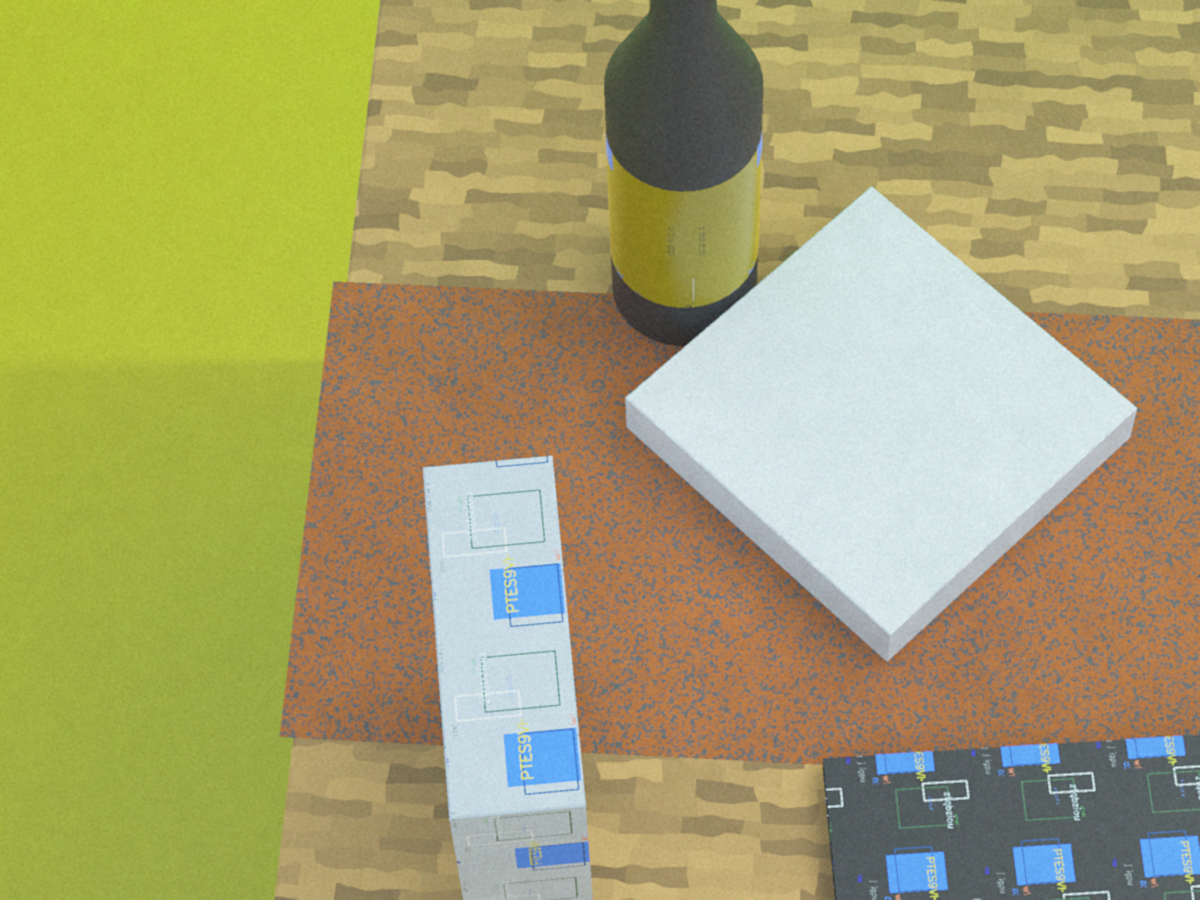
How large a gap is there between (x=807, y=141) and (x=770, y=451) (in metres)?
0.209

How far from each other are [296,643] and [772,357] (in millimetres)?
279

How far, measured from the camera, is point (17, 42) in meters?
2.718

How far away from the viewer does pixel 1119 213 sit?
1785 millimetres

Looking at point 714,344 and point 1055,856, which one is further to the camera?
point 714,344

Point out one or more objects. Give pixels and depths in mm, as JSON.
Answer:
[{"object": "box", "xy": [879, 421], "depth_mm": 1693}]

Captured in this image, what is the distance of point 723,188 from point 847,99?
21.8 centimetres

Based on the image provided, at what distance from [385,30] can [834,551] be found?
0.410 m

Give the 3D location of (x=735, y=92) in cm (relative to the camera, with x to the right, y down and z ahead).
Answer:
(6.3, -16.7, 158.2)

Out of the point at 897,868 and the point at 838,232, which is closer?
the point at 897,868

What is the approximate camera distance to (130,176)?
2.656 meters

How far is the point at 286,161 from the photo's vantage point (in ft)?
8.724

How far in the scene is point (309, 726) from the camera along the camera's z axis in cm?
165.9

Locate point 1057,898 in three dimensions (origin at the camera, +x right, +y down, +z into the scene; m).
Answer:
(0.216, 0.211, 1.595)

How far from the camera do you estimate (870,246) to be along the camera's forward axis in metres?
1.741

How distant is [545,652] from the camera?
4.688 feet

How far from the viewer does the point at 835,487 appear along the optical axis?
1.676m
